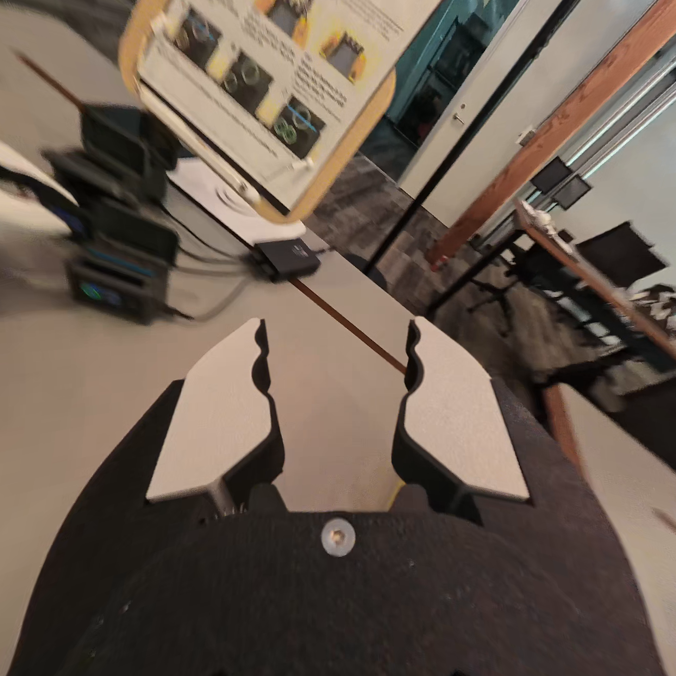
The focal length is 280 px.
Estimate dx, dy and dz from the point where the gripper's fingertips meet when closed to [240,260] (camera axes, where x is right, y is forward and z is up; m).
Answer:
(-0.150, 0.292, 0.111)

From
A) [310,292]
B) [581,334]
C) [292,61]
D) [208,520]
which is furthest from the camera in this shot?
[581,334]

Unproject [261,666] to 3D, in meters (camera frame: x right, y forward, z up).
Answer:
(-0.010, 0.037, -0.043)

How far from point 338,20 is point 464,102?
3661 mm

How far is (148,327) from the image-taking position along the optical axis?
310 millimetres

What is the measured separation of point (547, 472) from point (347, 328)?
16.37 inches

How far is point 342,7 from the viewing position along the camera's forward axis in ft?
1.046

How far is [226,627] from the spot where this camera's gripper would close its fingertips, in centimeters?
11.6

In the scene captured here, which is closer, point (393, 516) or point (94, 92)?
point (393, 516)

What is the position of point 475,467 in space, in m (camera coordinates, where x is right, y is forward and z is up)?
(0.031, 0.065, -0.029)

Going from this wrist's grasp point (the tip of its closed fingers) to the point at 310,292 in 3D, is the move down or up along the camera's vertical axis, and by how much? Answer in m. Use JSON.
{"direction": "up", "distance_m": 0.068}

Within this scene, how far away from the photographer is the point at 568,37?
251.6 centimetres

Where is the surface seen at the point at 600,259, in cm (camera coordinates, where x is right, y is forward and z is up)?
(152.4, 164.5, 45.4)

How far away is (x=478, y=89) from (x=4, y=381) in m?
4.070

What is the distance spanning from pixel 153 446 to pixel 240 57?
473 mm

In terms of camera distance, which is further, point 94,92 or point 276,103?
point 94,92

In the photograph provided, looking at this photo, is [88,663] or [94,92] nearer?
[88,663]

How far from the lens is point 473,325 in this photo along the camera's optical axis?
2.358 metres

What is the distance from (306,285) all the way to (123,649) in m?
0.469

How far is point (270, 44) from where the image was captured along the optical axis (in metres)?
0.341

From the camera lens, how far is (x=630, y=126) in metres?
2.912

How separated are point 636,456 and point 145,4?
1027 millimetres

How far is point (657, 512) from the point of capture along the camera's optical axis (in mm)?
426

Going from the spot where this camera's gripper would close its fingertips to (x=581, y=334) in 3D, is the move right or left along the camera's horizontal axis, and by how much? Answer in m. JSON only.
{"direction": "right", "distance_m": 3.384}

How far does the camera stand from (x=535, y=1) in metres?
2.434

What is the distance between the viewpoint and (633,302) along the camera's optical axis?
1.511 m

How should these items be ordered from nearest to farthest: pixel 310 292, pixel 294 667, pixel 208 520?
pixel 294 667 → pixel 208 520 → pixel 310 292
